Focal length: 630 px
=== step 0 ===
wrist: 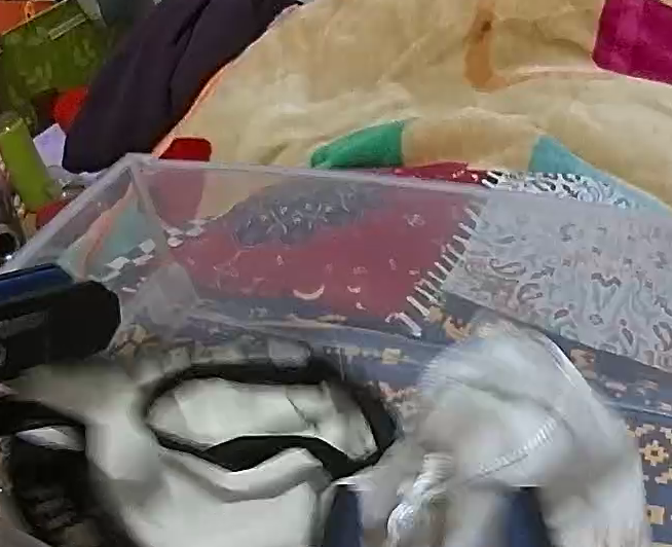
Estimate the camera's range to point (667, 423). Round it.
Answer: 20 cm
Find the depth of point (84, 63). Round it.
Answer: 154 cm
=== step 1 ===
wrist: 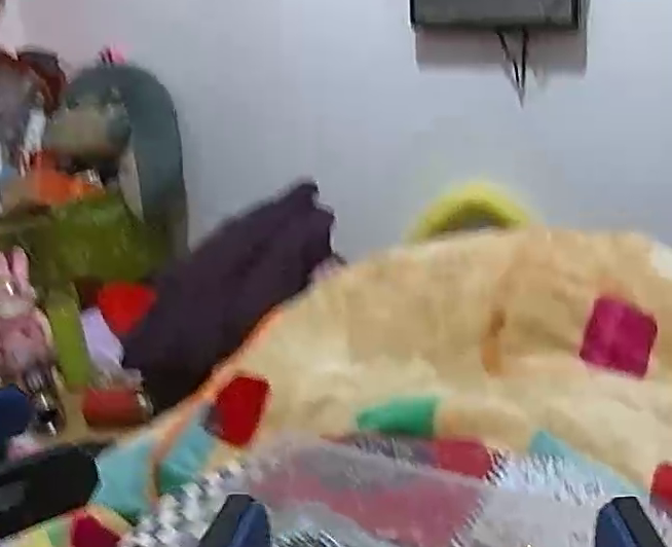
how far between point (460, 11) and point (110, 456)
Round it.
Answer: 118 cm
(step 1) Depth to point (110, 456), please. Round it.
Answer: 75 cm
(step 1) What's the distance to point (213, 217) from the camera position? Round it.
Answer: 195 cm
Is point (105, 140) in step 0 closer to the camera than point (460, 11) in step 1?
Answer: yes
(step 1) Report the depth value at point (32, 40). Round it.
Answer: 205 cm
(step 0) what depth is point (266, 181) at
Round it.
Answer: 24 cm
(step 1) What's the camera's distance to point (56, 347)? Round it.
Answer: 114 cm
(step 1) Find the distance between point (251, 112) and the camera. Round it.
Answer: 177 cm
